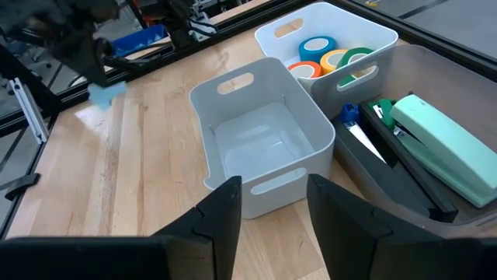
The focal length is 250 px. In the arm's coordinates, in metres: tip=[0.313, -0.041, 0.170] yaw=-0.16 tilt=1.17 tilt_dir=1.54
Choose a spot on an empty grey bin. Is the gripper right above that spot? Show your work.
Empty grey bin: at (260, 140)
Where the gripper would land: below the picture
Offset right in the picture ≈ -0.045 m
Offset up in the picture ≈ 0.200 m
Picture right, in the arm's axes = (cos(yaw), sin(yaw)) = (cos(-0.16), sin(-0.16)) = (0.987, -0.159)
Picture up, in the arm's axes = (-sin(yaw), cos(yaw)) = (0.159, 0.987)
Move = offset right · picture right + offset up · picture up = -0.045 · (0.987, -0.159) + 0.200 · (0.159, 0.987) = (-0.013, 0.205) m
Goal = tip + move = (0.313, -0.041) + (-0.013, 0.205) = (0.300, 0.164) m
Distance to move = √((-0.013)² + 0.205²) = 0.205 m
Lined up (within 0.02 m)? 0.205 ≥ 0.02, so no
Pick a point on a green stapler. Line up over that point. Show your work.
Green stapler: at (443, 152)
Where the gripper would land: below the picture
Offset right in the picture ≈ 0.141 m
Offset up in the picture ≈ 0.100 m
Picture right, in the arm's axes = (cos(yaw), sin(yaw)) = (cos(-0.16), sin(-0.16)) = (0.987, -0.159)
Picture up, in the arm's axes = (-sin(yaw), cos(yaw)) = (0.159, 0.987)
Move = offset right · picture right + offset up · picture up = 0.141 · (0.987, -0.159) + 0.100 · (0.159, 0.987) = (0.155, 0.076) m
Goal = tip + move = (0.313, -0.041) + (0.155, 0.076) = (0.468, 0.035) m
Distance to move = √(0.155² + 0.076²) = 0.173 m
Lined up to begin with (within 0.02 m)? 0.173 ≥ 0.02, so no
